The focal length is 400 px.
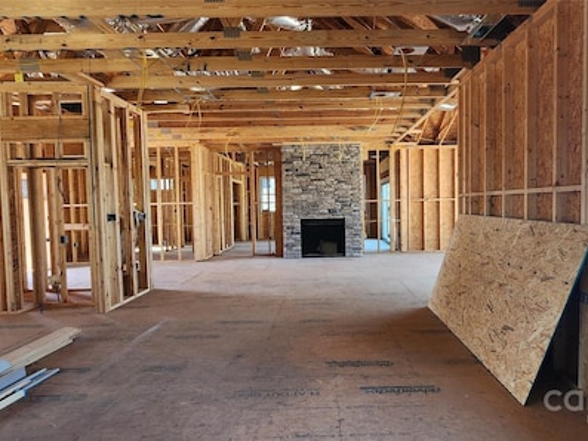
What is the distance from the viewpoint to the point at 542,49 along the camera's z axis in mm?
3132

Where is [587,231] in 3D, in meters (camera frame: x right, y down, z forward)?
(2.02, 0.08, 2.57)

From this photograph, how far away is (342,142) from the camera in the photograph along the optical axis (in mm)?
10375

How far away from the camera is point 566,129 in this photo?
2.85 m

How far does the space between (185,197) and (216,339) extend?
37.5ft

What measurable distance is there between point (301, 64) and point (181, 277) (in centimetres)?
510

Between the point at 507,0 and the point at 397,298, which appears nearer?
the point at 507,0

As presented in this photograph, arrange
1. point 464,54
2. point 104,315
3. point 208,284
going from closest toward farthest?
point 464,54 < point 104,315 < point 208,284

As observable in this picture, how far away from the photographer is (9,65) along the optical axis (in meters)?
4.98

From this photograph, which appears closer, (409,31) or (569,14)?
(569,14)

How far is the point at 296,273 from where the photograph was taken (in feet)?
27.0

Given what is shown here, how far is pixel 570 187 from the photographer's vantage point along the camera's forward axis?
2794 mm

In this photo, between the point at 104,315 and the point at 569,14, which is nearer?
the point at 569,14

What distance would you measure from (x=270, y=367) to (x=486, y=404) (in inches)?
68.2

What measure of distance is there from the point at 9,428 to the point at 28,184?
13.6 ft

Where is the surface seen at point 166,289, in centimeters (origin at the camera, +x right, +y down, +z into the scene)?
(-211, 117, 704)

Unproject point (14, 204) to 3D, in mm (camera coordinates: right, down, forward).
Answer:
(-3764, -211, 5862)

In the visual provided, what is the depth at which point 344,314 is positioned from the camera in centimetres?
496

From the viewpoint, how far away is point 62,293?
6.22 metres

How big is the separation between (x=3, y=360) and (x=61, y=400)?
0.79 meters

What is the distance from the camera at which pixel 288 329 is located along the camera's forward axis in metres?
4.50

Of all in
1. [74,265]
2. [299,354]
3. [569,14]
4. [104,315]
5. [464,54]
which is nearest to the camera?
[569,14]

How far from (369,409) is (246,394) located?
92 centimetres
